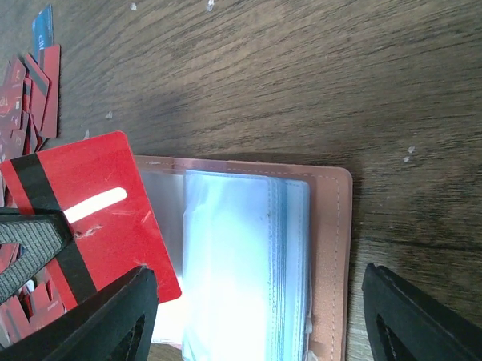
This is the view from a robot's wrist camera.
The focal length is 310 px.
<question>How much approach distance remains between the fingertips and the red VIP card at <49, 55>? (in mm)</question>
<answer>239mm</answer>
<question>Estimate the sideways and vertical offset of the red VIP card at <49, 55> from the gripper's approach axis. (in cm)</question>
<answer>left by 20.0cm and up by 4.7cm</answer>
